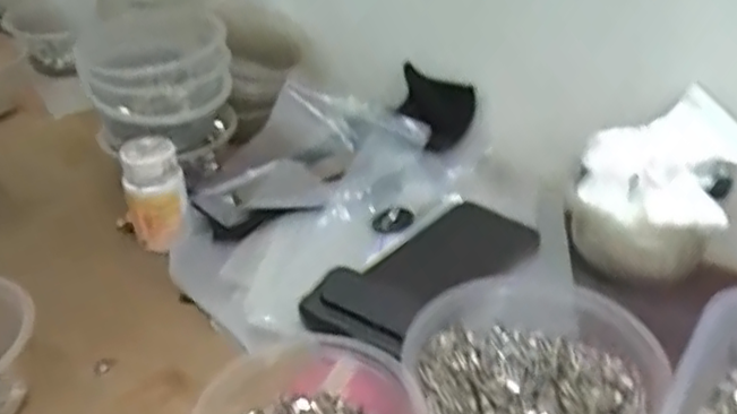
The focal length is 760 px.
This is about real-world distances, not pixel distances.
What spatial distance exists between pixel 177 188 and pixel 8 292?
0.143 m

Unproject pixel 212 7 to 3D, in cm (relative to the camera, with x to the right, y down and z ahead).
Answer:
(-15.7, -20.1, 76.2)

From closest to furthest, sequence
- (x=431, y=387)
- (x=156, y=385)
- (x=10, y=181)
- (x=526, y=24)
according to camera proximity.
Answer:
(x=431, y=387), (x=156, y=385), (x=10, y=181), (x=526, y=24)

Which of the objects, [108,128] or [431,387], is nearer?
[431,387]

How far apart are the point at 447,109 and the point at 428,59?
0.058m

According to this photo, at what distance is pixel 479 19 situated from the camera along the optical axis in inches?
27.76

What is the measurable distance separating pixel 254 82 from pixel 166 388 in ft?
0.918

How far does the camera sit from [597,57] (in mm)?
790

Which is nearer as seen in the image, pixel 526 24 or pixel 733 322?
pixel 733 322

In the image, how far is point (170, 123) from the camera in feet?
1.936

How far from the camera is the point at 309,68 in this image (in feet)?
2.237

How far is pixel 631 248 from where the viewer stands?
19.92 inches

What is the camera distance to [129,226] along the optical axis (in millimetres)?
619

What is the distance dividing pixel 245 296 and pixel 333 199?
0.115m

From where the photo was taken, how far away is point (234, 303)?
21.49 inches

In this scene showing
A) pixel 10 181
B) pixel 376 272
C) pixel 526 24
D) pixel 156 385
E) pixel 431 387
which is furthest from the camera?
pixel 526 24

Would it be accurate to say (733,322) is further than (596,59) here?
No

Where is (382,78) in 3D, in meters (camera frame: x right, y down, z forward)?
(0.012, -0.116, 0.682)

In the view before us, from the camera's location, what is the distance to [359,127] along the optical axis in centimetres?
67.0

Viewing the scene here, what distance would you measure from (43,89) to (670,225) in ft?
1.963

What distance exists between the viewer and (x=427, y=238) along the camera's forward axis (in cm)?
57.6

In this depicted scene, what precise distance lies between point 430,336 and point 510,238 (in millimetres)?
174

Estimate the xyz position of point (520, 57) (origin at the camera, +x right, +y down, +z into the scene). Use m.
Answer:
(0.151, -0.149, 0.751)
